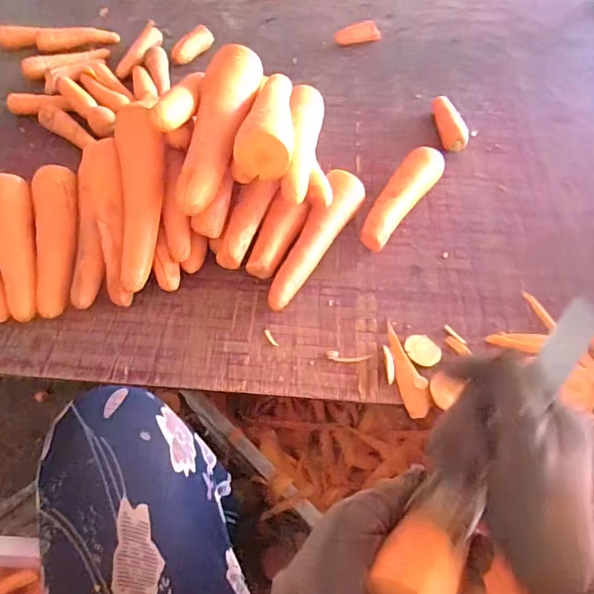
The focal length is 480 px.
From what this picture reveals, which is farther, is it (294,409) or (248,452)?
(294,409)

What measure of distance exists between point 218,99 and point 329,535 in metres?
0.44

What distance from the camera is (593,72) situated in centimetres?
82.4

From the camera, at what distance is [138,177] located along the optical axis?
53.2 cm

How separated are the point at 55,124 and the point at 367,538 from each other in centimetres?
68.5

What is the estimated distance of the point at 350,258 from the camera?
0.58m

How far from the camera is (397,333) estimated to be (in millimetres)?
514

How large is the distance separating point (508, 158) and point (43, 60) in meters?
0.75

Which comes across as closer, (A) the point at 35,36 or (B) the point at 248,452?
(B) the point at 248,452

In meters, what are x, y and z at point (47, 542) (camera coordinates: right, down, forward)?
(-0.174, 0.171, 0.333)

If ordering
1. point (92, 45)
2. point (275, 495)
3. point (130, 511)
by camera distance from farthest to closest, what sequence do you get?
1. point (92, 45)
2. point (275, 495)
3. point (130, 511)

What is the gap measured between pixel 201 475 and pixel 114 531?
80mm

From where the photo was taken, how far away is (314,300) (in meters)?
0.54

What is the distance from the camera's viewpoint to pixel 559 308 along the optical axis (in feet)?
1.75

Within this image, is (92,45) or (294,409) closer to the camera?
(294,409)

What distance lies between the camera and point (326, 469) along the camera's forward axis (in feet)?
1.95

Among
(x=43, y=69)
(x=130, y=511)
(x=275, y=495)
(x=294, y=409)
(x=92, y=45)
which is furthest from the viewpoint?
(x=92, y=45)

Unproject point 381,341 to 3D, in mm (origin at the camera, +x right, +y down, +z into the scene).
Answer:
(90, 48, 509)

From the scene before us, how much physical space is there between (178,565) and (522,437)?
0.25 meters

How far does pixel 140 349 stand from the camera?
1.668ft

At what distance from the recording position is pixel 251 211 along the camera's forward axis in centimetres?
54.8

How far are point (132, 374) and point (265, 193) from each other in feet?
0.81

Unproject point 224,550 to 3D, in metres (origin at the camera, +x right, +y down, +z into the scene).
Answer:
(-0.057, 0.199, 0.374)
